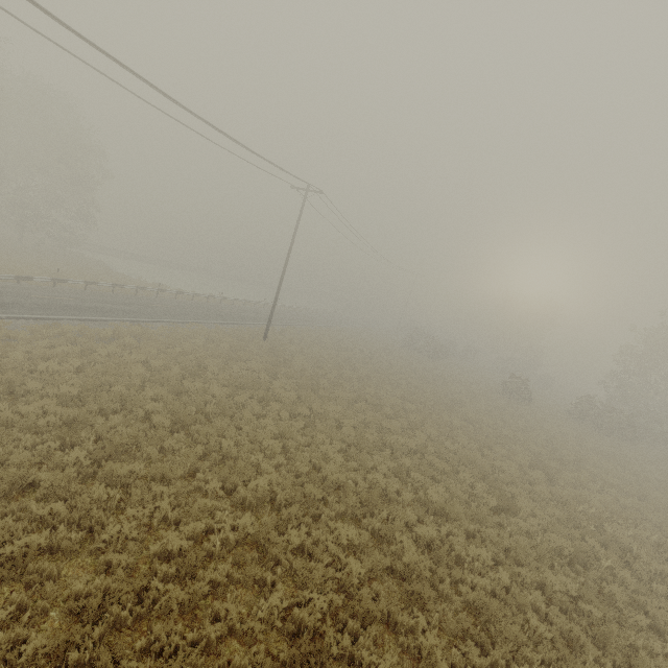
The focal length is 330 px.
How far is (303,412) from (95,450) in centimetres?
814

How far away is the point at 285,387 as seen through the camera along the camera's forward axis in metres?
17.5

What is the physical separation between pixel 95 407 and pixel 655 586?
1772 cm

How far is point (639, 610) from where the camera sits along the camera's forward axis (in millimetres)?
9109

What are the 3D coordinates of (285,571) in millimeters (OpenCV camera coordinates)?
(-1041, 5093, 7164)

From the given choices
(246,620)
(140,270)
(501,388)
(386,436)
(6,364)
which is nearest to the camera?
(246,620)

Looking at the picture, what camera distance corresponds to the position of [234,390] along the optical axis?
14984 mm

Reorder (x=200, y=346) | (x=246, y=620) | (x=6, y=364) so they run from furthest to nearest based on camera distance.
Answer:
(x=200, y=346)
(x=6, y=364)
(x=246, y=620)

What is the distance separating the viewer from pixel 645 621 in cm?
819

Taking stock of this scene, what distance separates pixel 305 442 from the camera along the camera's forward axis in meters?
12.5

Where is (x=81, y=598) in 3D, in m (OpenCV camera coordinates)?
(-4.01, 4.21, 5.31)

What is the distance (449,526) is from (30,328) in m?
18.5

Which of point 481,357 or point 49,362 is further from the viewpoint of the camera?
point 481,357

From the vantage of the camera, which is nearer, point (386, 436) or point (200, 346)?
point (386, 436)

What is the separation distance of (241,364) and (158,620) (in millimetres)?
13410

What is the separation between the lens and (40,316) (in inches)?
660

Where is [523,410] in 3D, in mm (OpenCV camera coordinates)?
(15926, 6449, 28078)

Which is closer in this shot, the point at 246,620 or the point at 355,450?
the point at 246,620

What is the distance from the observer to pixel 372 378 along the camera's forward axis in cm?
2492

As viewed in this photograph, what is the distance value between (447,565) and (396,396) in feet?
45.4

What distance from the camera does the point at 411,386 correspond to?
25.3 metres

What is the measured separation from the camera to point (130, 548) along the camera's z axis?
632cm
